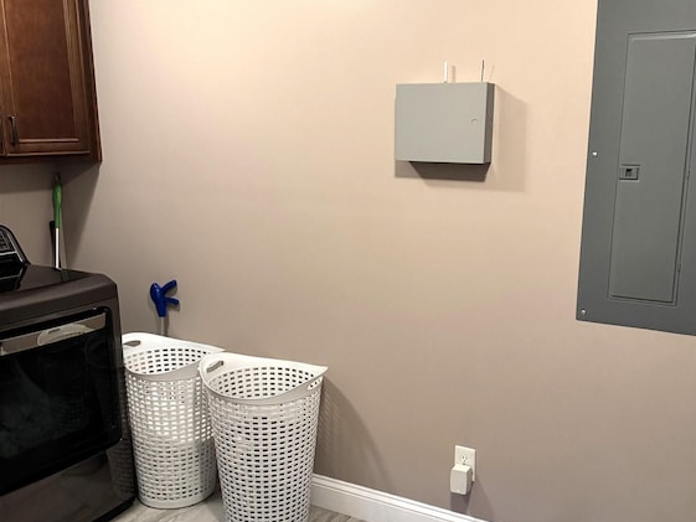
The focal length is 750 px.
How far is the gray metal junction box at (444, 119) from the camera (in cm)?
218.8
